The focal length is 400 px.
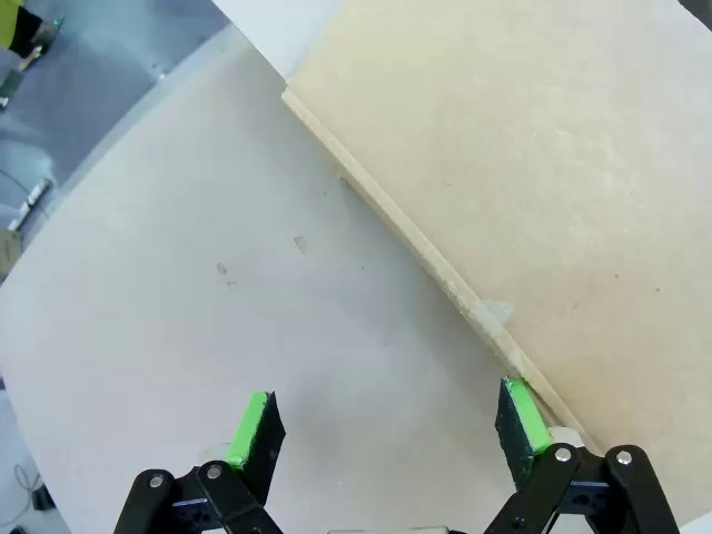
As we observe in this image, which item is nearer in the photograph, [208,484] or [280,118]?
[208,484]

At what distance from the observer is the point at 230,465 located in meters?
0.101

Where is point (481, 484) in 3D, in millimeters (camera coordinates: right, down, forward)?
(78, 131, 218)

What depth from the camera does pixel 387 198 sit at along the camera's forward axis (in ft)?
0.474

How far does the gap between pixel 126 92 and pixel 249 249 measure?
1.554 m

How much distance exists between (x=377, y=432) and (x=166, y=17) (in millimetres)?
1837

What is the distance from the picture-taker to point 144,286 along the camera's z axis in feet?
0.919

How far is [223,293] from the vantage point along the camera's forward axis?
10.46 inches

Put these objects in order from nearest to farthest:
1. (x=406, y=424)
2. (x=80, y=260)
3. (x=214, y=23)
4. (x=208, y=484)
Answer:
(x=208, y=484) → (x=406, y=424) → (x=80, y=260) → (x=214, y=23)

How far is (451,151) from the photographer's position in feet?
0.431

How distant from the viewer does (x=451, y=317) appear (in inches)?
9.29

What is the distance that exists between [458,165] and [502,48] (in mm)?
45

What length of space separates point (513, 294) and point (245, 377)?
18.9cm

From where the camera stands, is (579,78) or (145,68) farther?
(145,68)

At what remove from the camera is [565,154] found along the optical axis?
111 mm

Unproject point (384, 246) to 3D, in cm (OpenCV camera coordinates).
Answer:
(1.8, -1.7, 24.9)

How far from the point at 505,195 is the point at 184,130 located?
0.266m

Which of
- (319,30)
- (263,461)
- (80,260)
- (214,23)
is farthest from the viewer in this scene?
(214,23)

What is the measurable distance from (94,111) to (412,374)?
1.780 meters

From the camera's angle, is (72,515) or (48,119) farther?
(48,119)

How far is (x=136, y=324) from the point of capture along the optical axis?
278 mm

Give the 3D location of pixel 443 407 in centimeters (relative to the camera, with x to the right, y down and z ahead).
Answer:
(5.2, 8.1, 22.9)

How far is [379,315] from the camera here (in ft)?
0.800
